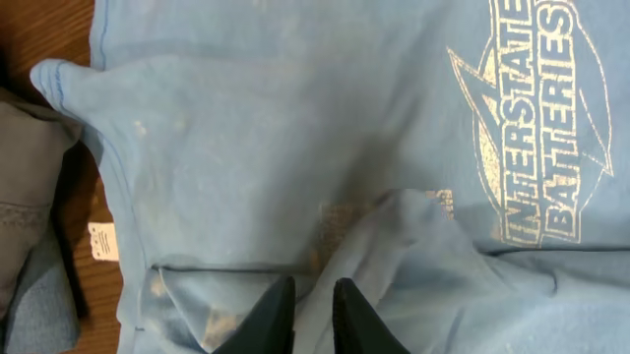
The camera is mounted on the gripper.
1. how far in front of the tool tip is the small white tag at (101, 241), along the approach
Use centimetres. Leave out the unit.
10.6
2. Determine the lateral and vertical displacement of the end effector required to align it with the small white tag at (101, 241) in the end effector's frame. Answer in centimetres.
left by 14.7 / down by 6.3
